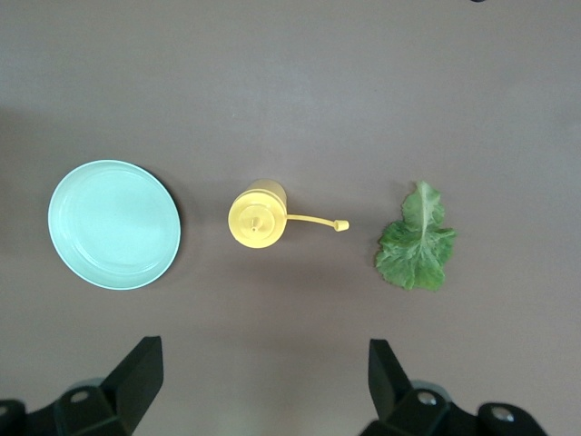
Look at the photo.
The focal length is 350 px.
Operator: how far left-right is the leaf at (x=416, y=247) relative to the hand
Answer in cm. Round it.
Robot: right by 20
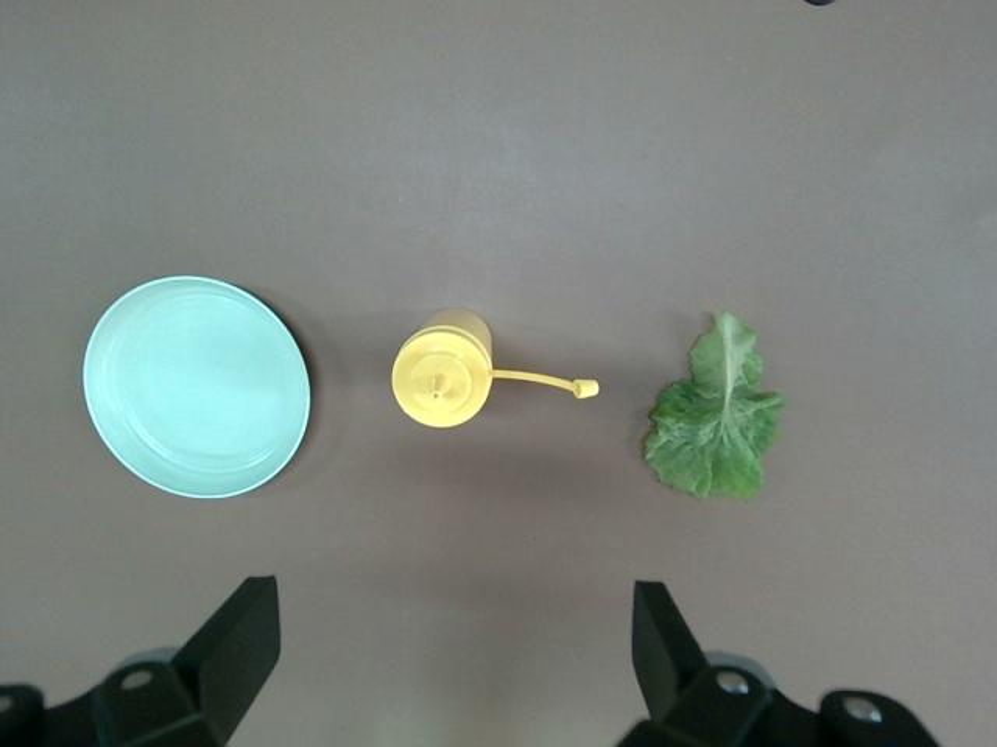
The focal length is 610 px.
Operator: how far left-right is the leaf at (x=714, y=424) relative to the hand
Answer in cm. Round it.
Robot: right by 20
